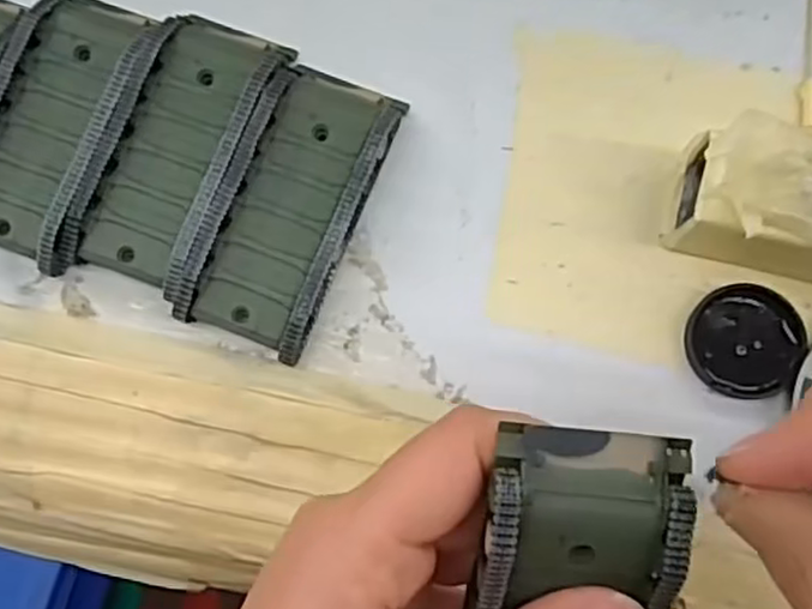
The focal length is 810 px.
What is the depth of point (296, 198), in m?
0.26
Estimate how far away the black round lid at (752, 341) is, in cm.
25.8
